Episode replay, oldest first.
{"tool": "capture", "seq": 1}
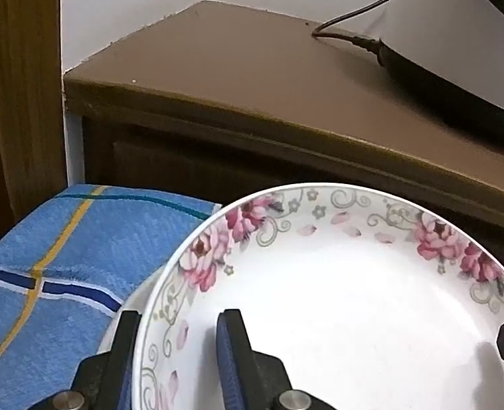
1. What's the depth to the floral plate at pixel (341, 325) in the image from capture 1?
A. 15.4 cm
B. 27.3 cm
A.
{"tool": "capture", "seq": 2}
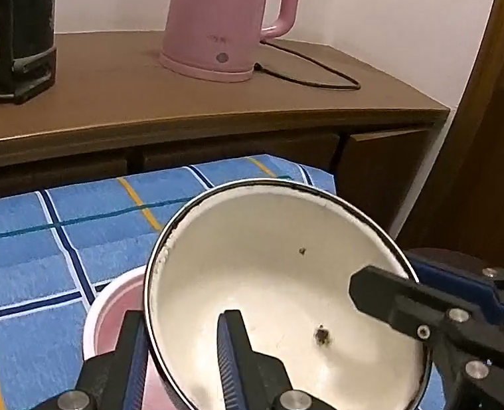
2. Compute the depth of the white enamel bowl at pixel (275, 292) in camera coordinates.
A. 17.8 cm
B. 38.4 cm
A.
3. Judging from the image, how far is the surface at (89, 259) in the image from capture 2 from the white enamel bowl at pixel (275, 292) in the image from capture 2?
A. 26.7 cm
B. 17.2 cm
B.
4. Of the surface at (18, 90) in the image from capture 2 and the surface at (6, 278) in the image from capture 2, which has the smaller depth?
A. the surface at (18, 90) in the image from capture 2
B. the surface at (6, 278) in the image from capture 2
B.
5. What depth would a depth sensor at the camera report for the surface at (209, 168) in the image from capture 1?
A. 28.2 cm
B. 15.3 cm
A.
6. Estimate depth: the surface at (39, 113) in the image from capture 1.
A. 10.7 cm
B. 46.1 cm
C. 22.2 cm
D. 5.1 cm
C.
